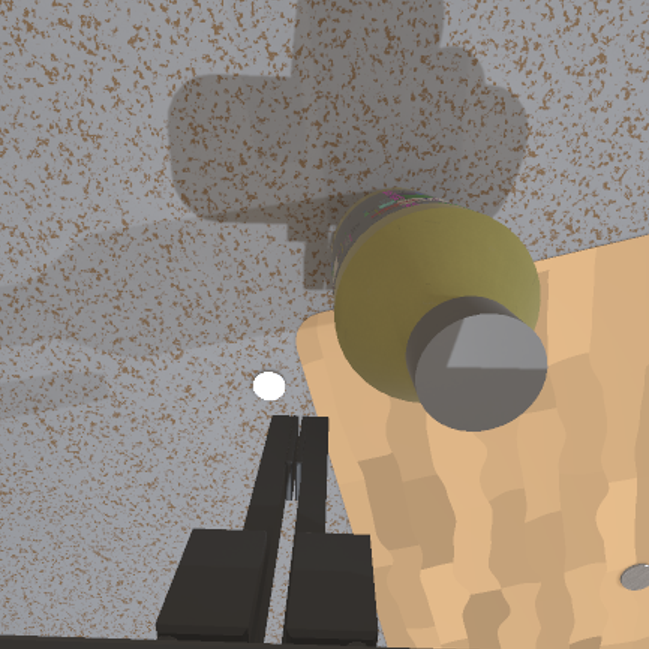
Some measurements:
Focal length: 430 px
Seen from the camera, of the coin at (269,385) and the bottle at (456,339) the further one is the coin.
Ranking the surface at (489,585) and the surface at (51,275) by depth, the farther comes out as the surface at (489,585).
The camera sees the surface at (583,429) at a depth of 26.6 cm.
Looking at the surface at (102,630) and the surface at (162,150), what sits nearer the lens is the surface at (162,150).
The camera sees the surface at (637,631) at a depth of 33.2 cm.
The range from the camera to the surface at (165,135) is 21.0 cm.
